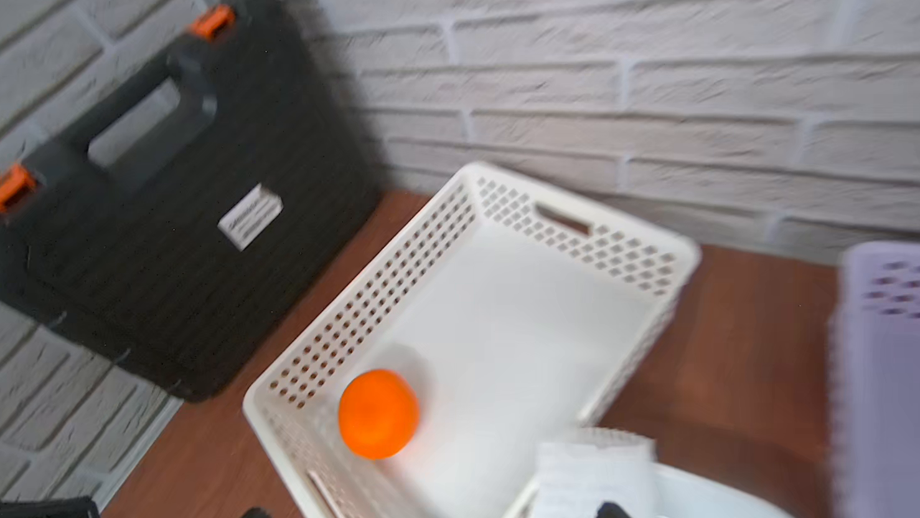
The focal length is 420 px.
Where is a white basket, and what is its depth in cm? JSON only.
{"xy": [515, 299], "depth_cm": 44.6}
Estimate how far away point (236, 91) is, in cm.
42.0
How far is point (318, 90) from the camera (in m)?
0.486
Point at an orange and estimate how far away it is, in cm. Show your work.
Position in the image: (378, 402)
Edge pixels: (343, 439), (411, 390)
Size in the image = √((411 - 343)² + (439 - 390)²) = 84 px
Actual size ≈ 7.2 cm
Depth = focal length × actual size / size in the image = 420 × 7.2 / 84 = 36.0 cm
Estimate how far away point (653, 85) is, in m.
0.346
